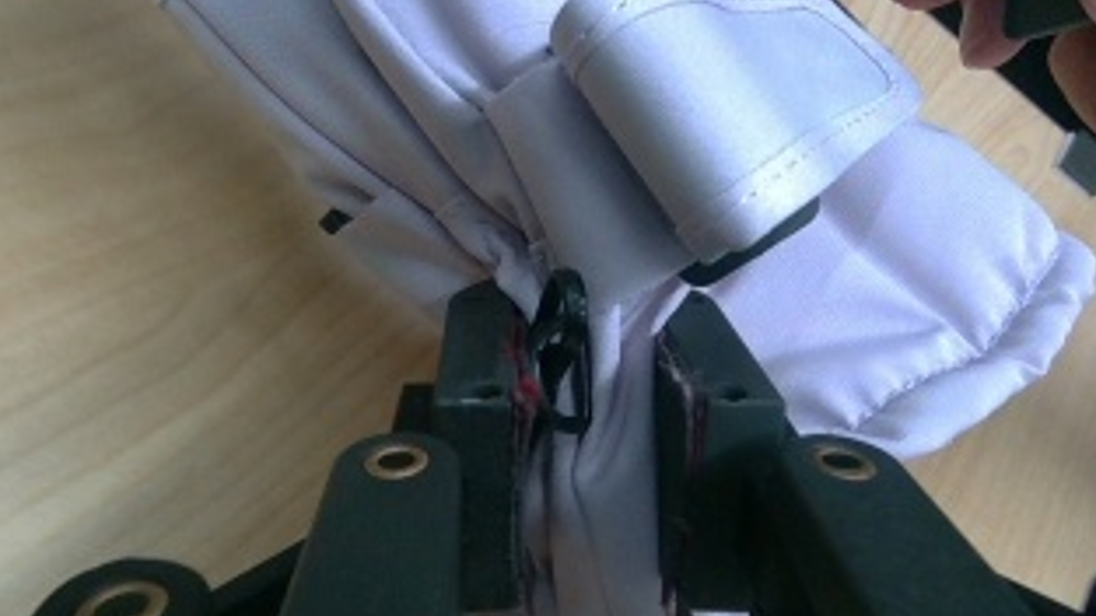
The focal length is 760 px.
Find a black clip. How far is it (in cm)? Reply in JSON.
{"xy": [558, 341], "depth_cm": 9.0}
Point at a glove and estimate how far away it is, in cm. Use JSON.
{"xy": [548, 103], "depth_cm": 8.9}
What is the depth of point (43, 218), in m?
0.170
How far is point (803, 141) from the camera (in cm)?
8.3
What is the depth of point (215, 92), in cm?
20.4
